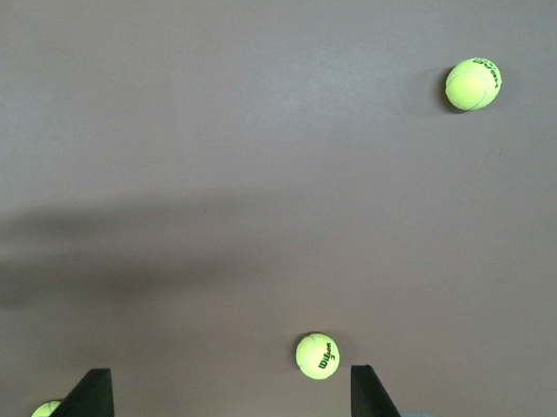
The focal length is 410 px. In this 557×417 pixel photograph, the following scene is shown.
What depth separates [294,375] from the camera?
0.68 meters

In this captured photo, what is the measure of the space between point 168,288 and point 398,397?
43.6 cm

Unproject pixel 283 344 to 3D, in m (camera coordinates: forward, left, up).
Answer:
(0.670, -0.007, -0.228)

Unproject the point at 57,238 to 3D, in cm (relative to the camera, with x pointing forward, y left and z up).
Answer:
(62.6, 35.4, -4.8)

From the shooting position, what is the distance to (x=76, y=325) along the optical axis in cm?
65.4

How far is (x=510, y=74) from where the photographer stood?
598 mm

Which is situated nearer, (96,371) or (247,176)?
(96,371)

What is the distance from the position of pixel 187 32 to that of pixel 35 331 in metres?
0.55

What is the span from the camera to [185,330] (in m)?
0.66

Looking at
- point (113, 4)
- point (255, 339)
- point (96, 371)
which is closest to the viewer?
point (96, 371)

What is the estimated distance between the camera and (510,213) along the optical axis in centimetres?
63.7

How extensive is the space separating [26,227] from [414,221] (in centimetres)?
61.0

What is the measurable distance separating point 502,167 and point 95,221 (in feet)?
2.06

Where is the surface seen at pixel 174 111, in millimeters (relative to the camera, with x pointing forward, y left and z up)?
(595, 154, 143)

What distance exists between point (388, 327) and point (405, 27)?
458mm

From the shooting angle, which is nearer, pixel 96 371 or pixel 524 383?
pixel 96 371

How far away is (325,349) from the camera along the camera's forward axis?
0.62 meters

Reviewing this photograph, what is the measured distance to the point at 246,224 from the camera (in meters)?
0.63

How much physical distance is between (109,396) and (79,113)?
540mm

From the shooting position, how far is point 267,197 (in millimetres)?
623

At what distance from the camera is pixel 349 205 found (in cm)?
62.8

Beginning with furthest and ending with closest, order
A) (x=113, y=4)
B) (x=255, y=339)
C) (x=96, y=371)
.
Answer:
(x=255, y=339) > (x=113, y=4) > (x=96, y=371)

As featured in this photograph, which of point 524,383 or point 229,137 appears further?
point 524,383
